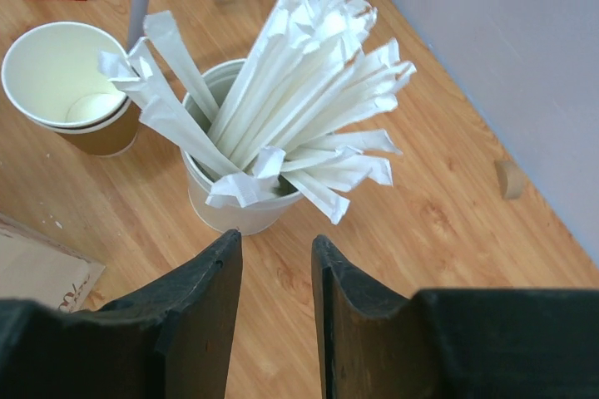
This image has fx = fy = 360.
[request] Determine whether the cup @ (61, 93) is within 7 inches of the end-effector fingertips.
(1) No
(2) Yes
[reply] 1
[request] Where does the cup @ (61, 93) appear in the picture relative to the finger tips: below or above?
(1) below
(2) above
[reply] 2
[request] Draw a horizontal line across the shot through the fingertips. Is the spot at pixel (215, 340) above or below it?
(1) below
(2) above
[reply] 1
